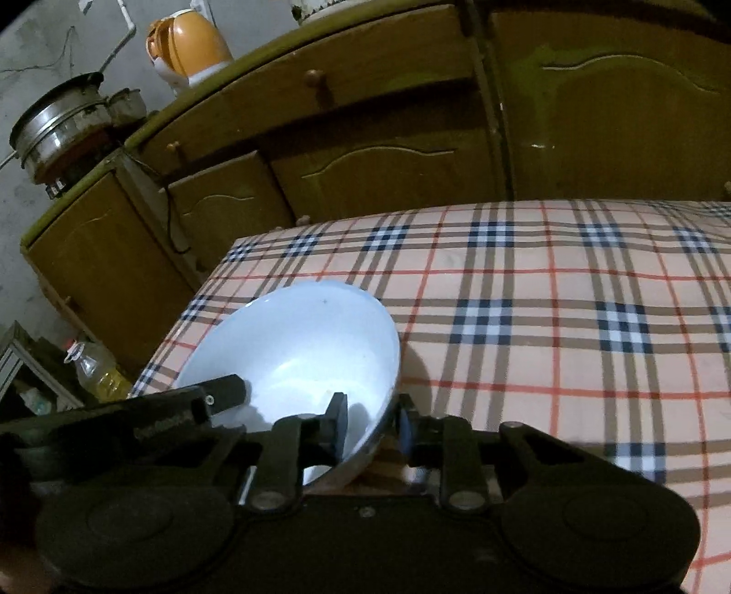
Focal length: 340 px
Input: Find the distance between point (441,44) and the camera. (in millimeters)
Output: The depth is 285 millimeters.
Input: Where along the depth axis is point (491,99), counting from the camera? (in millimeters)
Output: The camera is 335 millimeters from point (491,99).
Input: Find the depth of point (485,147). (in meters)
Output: Around 0.388 meters.
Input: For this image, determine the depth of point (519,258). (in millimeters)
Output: 243 millimeters or so.
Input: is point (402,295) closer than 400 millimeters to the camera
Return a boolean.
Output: true
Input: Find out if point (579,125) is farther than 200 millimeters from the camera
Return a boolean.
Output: true
